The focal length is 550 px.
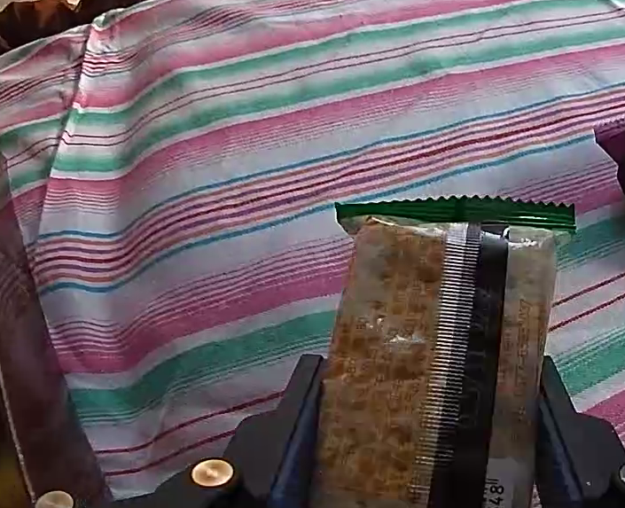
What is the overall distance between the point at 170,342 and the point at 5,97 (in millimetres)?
275

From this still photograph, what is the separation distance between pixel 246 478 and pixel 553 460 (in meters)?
0.052

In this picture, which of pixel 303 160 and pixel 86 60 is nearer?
pixel 303 160

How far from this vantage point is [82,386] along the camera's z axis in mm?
185

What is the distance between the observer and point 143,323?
0.647ft

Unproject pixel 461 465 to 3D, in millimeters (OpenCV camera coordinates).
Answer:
(27, 40, 94)

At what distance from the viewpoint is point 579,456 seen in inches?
3.10

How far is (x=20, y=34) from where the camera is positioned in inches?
18.34

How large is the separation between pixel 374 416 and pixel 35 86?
34.7 cm

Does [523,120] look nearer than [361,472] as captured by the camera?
No

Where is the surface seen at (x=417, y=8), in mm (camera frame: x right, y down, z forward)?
(63, -159, 321)

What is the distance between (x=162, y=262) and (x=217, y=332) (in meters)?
0.045

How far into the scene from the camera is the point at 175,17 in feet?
1.172

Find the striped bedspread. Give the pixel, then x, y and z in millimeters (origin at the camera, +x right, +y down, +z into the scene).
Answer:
(339, 103), at (12, -74, 262)

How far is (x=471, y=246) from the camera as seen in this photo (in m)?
0.117

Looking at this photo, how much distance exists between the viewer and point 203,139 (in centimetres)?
25.7

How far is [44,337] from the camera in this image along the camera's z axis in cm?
18.8

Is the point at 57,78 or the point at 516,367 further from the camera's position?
the point at 57,78

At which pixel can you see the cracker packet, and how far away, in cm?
(427, 404), 10.2 cm
